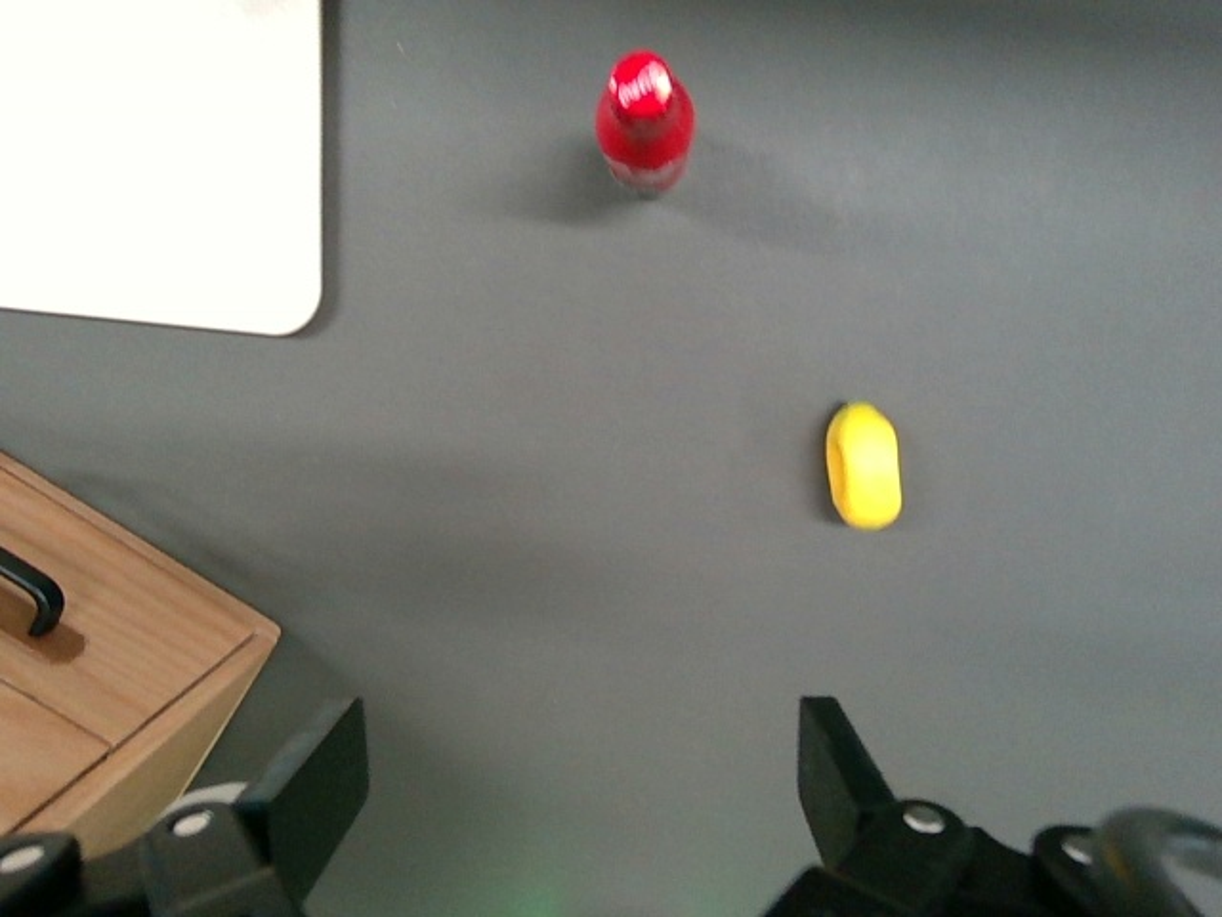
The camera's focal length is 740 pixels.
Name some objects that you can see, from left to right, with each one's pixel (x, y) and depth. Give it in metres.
wooden drawer box: [107, 715]; 0.421 m
white board: [161, 159]; 0.489 m
red bottle: [644, 117]; 0.309 m
yellow computer mouse: [862, 444]; 0.478 m

